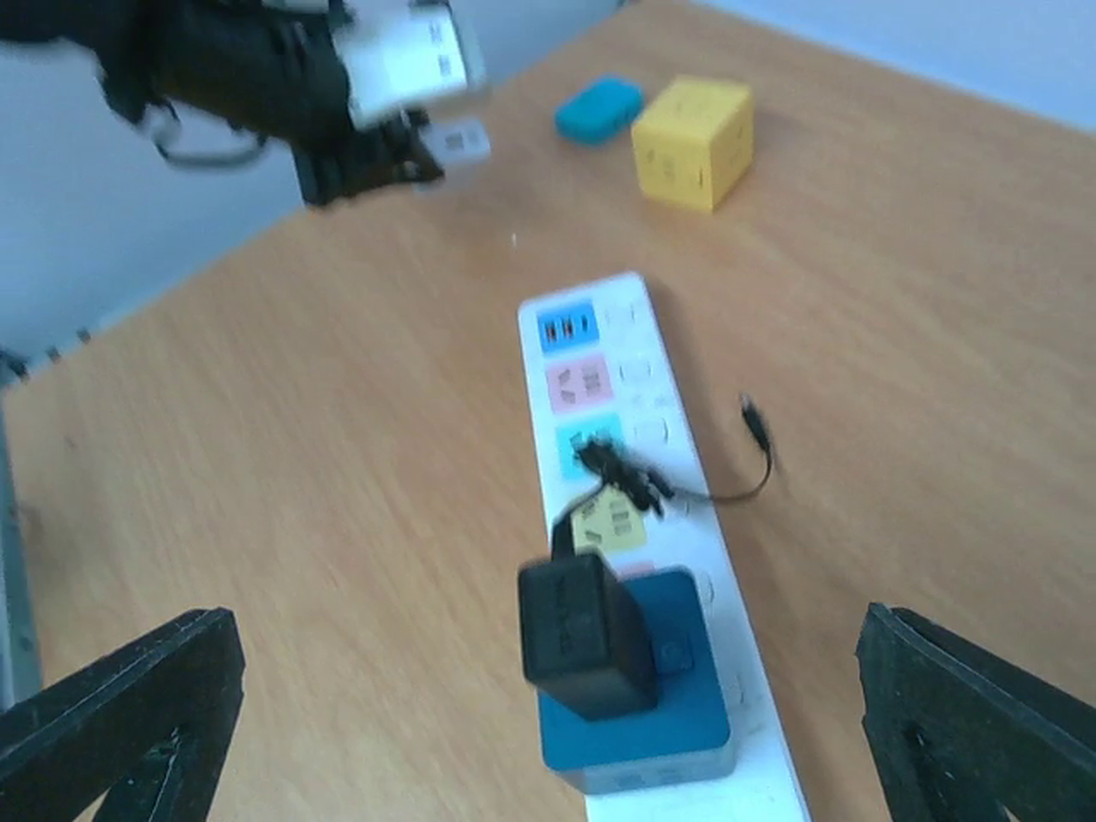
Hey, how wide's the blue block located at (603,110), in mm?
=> around 70 millimetres
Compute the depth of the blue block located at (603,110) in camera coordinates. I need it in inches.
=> around 21.1 inches
